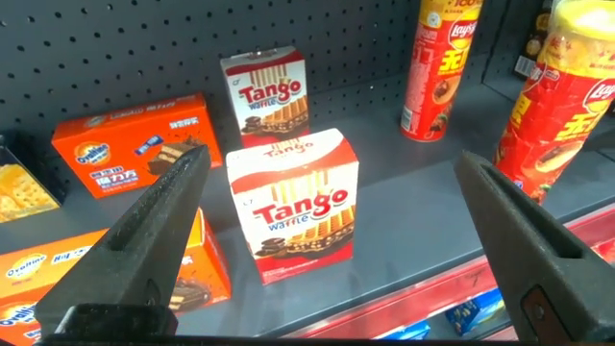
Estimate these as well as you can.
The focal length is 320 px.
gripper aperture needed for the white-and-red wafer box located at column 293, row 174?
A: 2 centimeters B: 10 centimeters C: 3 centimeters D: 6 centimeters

B

